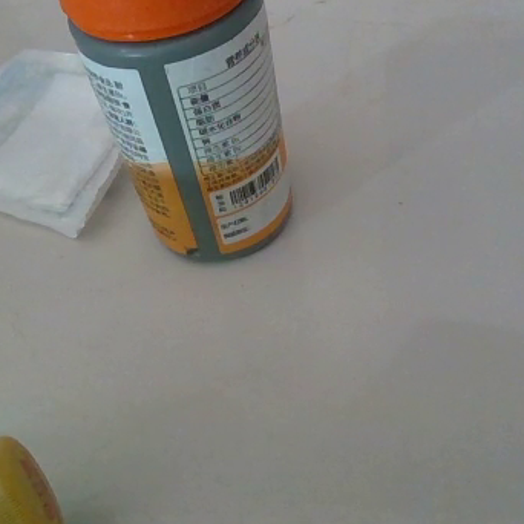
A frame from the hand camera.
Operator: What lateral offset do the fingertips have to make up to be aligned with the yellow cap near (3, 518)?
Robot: Left 0.056 m
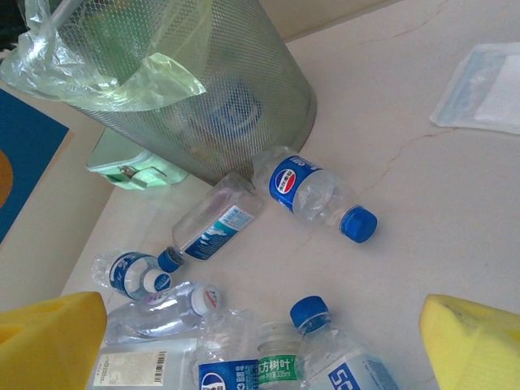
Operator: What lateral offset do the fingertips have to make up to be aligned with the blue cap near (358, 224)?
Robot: Right 0.085 m
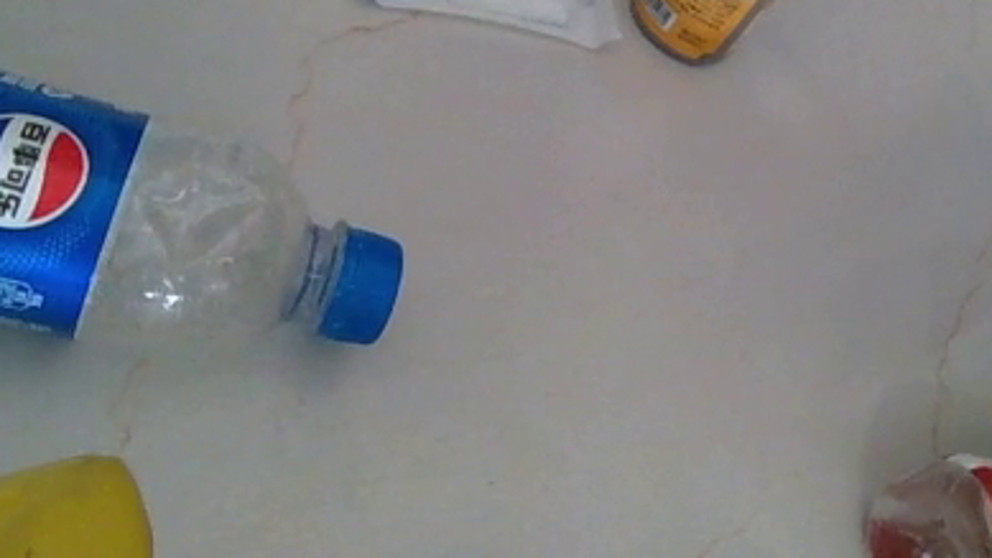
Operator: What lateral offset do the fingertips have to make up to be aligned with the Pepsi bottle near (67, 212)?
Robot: Left 0.126 m
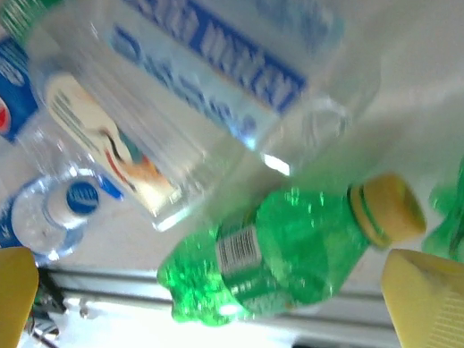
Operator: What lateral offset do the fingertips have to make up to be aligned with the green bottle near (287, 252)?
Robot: Right 0.038 m
